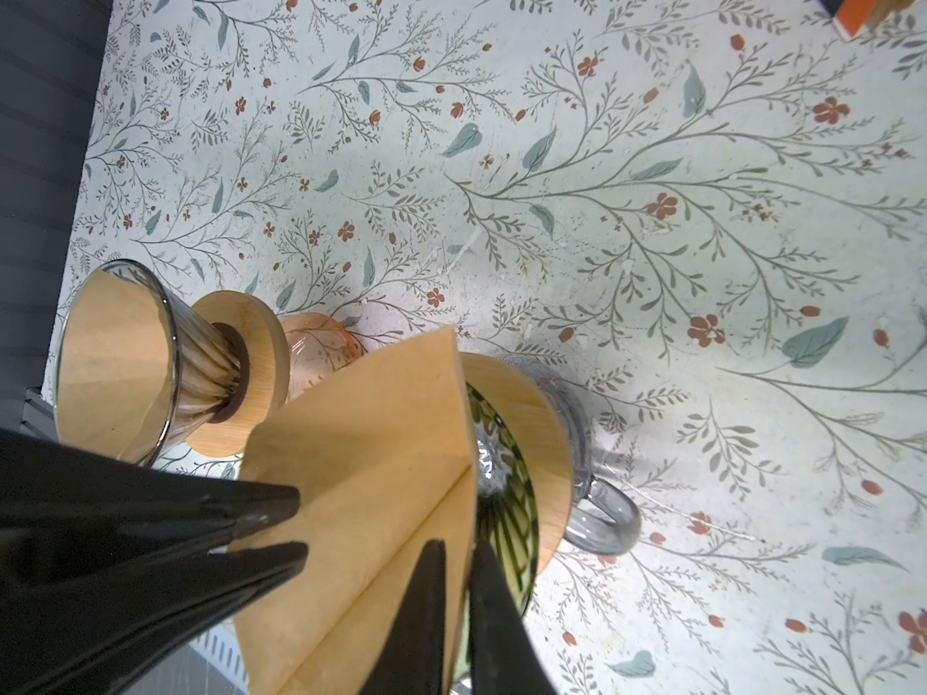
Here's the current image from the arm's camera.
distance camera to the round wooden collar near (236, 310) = 25 centimeters
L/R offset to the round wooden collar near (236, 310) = Left 14 centimeters
